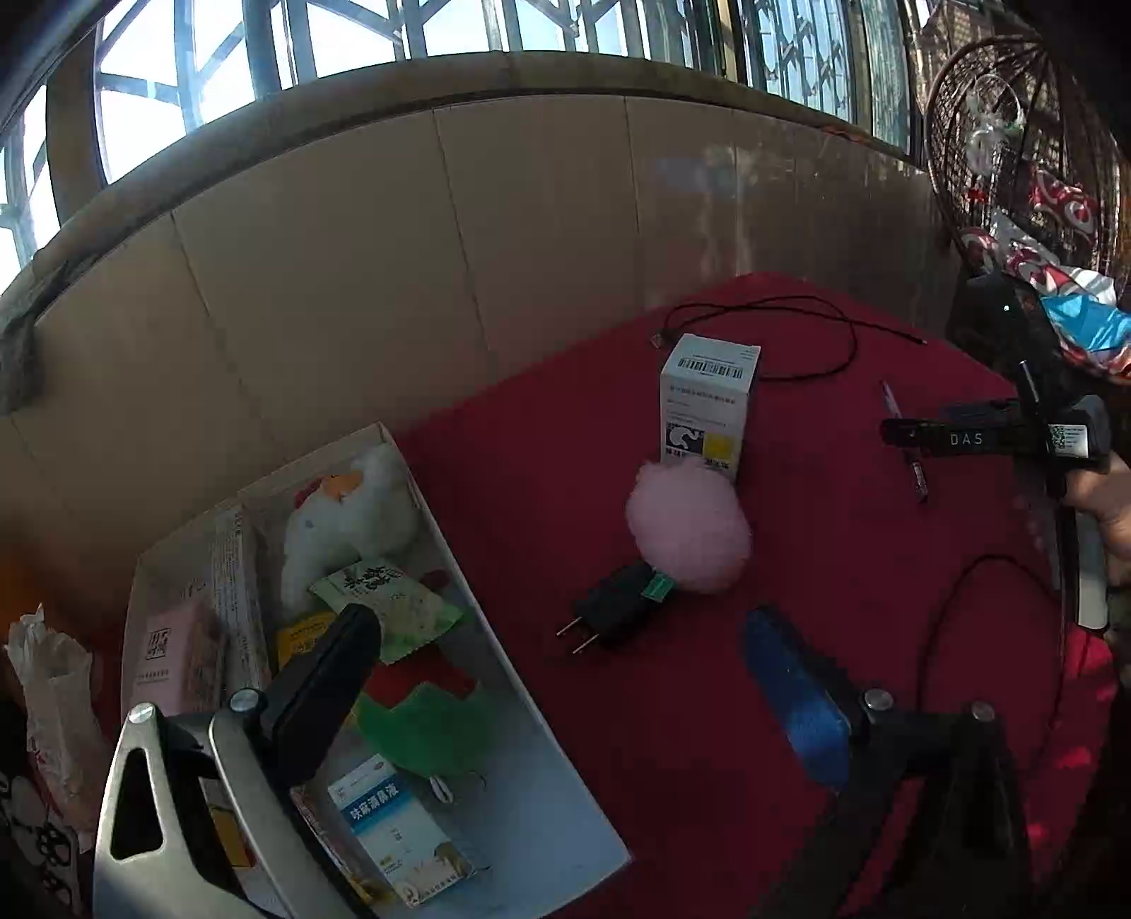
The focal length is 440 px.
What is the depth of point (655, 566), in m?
0.21
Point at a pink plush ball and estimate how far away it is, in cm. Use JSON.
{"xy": [689, 524], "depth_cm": 20.2}
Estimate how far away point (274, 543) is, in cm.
26.5
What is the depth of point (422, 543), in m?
0.26
